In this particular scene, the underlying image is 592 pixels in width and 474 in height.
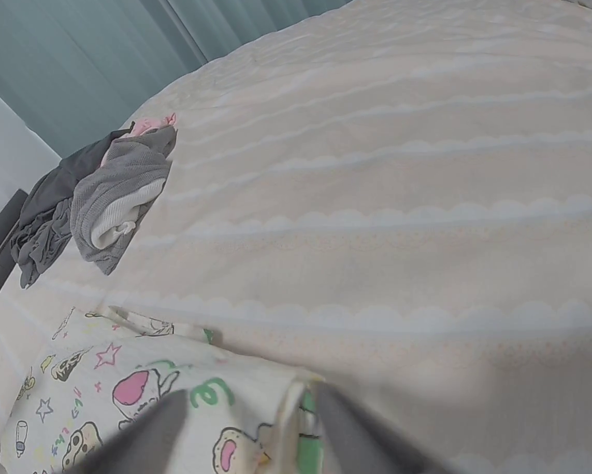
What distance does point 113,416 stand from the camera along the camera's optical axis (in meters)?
0.117

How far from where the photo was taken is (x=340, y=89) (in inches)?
13.81

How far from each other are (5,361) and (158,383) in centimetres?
48.7

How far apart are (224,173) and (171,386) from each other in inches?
10.46

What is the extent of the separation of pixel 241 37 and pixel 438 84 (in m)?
1.307

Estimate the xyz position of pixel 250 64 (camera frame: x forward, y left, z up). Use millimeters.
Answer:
(683, 111, 492)

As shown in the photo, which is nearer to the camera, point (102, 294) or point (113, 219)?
point (102, 294)

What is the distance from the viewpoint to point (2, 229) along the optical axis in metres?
1.241

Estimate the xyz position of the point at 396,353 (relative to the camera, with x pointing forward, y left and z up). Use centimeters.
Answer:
(13.8, -5.7, -6.2)

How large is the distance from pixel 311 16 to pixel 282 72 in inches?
37.05

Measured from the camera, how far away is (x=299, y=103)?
371mm

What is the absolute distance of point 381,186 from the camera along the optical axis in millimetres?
215

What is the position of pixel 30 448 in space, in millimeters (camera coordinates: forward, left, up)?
(114, 216, -180)

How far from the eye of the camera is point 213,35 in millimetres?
1160

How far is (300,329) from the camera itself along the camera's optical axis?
6.50 inches

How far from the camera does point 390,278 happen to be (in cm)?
16.6

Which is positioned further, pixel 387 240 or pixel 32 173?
pixel 32 173

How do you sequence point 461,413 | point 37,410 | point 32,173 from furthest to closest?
point 32,173, point 37,410, point 461,413

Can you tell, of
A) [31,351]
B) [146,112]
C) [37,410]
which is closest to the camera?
[37,410]

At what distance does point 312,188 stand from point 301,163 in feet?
0.145

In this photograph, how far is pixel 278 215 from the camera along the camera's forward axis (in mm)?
235

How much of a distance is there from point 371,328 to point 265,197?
0.155 m

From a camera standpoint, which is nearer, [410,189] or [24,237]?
[410,189]
